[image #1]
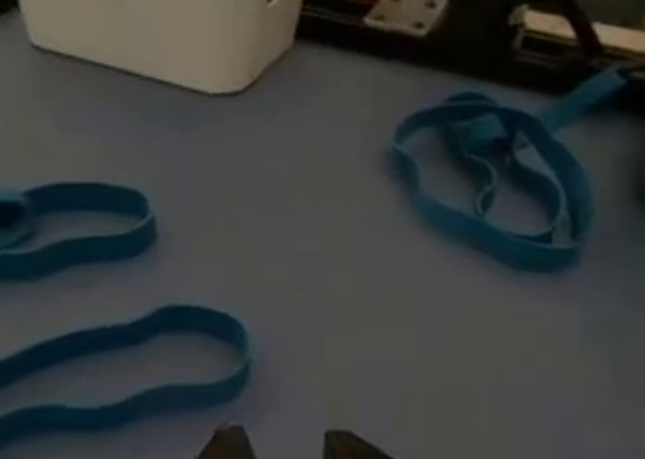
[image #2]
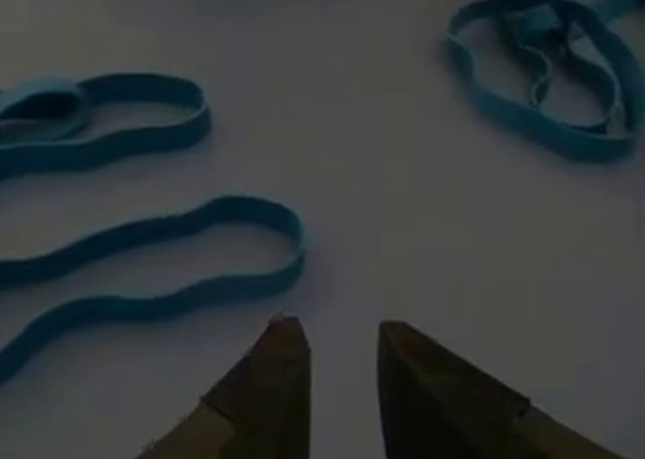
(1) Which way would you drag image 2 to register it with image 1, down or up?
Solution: Down
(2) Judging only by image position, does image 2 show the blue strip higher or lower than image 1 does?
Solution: Higher
